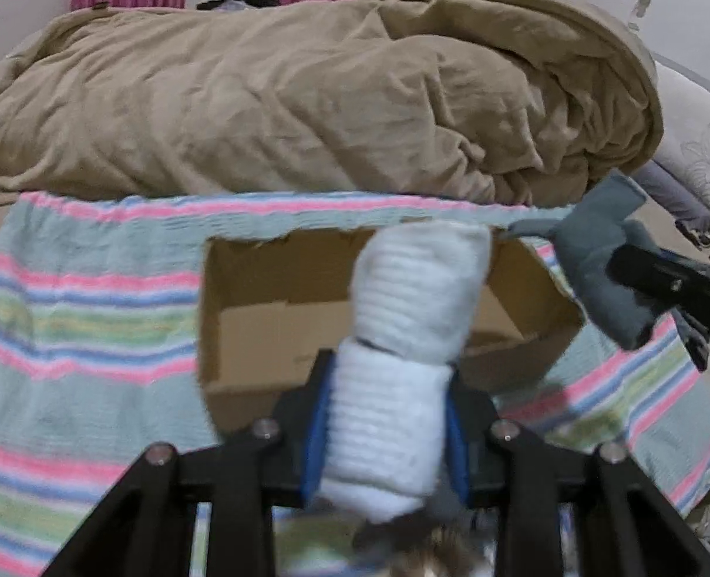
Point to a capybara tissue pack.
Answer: I can't find the capybara tissue pack in this picture.
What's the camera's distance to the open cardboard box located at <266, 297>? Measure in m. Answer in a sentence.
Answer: The picture puts the open cardboard box located at <266, 297> at a depth of 0.278 m.
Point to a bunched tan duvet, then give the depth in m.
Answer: <296, 97>, 0.357 m
